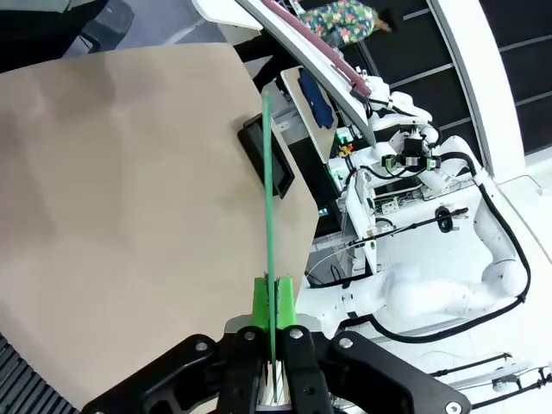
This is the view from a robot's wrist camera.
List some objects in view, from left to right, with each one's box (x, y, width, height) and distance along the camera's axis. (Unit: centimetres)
1. black tray: [238, 114, 57, 84], 66.5 cm
2. dark blue cloth: [298, 70, 36, 59], 211.3 cm

